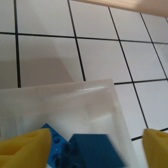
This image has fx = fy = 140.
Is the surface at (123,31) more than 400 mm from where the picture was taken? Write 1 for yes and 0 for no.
0
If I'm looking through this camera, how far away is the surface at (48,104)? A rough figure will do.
158 mm
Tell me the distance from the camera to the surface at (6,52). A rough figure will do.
215 mm
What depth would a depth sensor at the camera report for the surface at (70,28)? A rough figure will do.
271 mm
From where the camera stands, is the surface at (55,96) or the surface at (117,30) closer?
The surface at (55,96)
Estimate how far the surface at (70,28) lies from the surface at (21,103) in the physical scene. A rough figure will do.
191 mm
